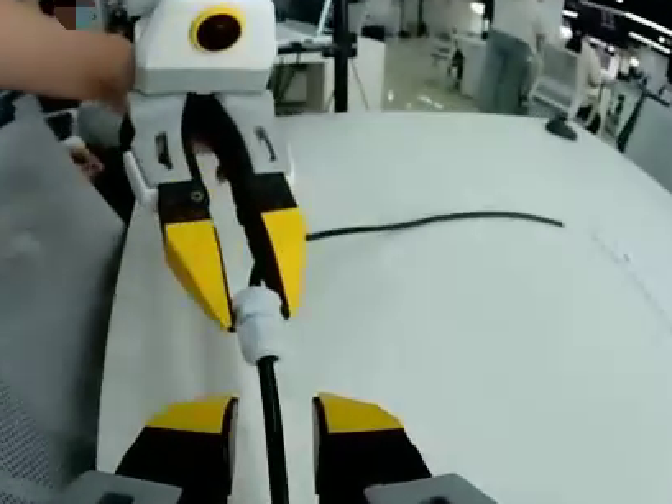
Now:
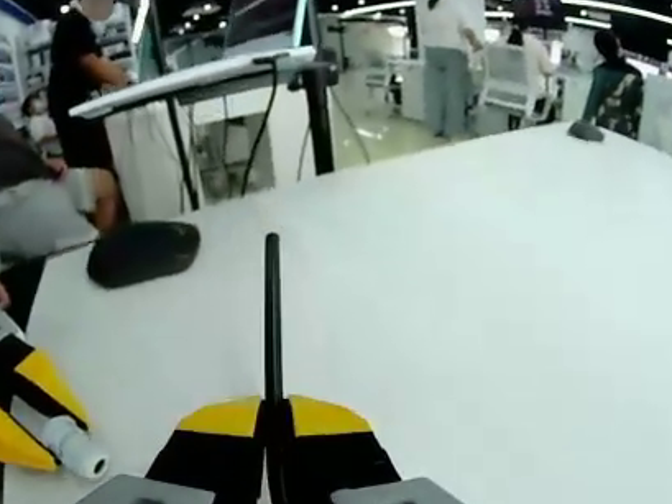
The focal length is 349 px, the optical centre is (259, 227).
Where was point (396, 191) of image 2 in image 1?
[361, 129]
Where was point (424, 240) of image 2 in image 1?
[356, 151]
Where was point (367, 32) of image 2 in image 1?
[448, 2]
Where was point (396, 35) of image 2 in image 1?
[476, 11]
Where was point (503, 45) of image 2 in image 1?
[561, 46]
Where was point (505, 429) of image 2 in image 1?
[341, 210]
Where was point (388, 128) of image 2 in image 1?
[445, 100]
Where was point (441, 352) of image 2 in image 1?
[331, 184]
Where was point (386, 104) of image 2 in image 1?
[448, 77]
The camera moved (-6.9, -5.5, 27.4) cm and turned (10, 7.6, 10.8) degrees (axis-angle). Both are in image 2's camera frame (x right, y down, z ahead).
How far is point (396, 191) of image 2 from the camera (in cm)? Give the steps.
Match in image 1: (361, 129)
Lens distortion: too large to triangulate
Estimated depth: about 34.4 cm
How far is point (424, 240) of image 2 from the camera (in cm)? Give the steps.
Match in image 1: (356, 151)
Lens distortion: too large to triangulate
Estimated depth: about 25.4 cm
